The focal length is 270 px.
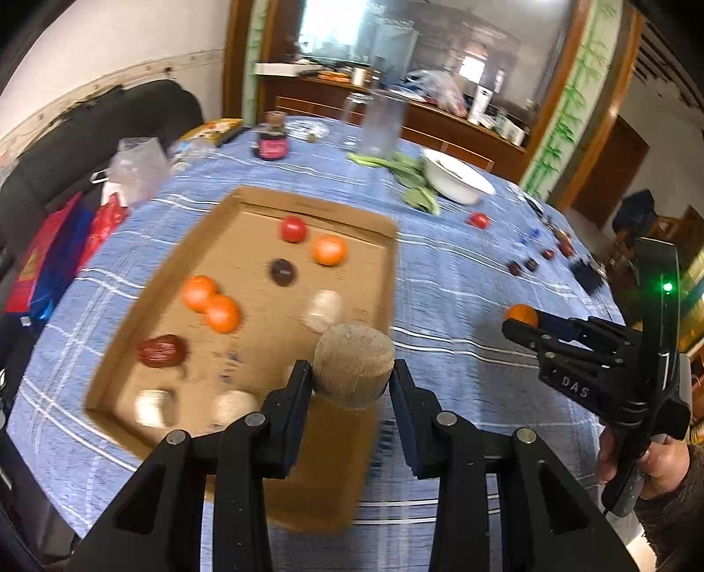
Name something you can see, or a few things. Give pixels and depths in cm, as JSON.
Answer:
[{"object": "tomato", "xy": [294, 229], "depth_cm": 28.4}, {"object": "brown root chunk", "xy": [354, 370], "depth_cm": 10.2}, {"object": "cardboard tray", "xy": [166, 287], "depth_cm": 21.1}]

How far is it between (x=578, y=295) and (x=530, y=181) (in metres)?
0.900

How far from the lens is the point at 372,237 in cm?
32.1

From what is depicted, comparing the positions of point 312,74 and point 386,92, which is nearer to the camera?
point 386,92

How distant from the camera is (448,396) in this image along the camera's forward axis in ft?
0.718

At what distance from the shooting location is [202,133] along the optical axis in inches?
35.63

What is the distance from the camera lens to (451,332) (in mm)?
265

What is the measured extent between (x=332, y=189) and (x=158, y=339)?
322mm

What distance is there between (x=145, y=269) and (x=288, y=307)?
0.578 feet

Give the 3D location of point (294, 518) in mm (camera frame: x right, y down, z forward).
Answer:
(-35, 138, 123)

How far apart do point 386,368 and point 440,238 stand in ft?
1.000

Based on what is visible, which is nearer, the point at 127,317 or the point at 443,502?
the point at 443,502

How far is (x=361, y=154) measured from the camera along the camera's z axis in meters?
0.487

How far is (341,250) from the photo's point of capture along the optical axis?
272 mm

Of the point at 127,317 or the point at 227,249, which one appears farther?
the point at 227,249

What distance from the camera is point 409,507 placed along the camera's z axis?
5.94 inches

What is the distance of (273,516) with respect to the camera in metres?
0.117

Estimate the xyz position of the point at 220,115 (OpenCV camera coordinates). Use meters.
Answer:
(-0.760, -1.057, 1.182)
